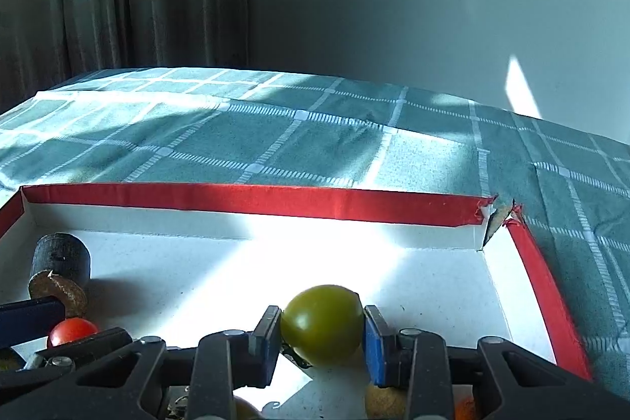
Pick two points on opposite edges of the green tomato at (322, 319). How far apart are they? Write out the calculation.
True span ≈ 3.0 cm
Endpoints: (322, 285), (322, 367)
Apparent span = 367 - 285 = 82 px
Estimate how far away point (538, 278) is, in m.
0.163
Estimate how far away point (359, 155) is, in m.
0.317
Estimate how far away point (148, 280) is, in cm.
18.9
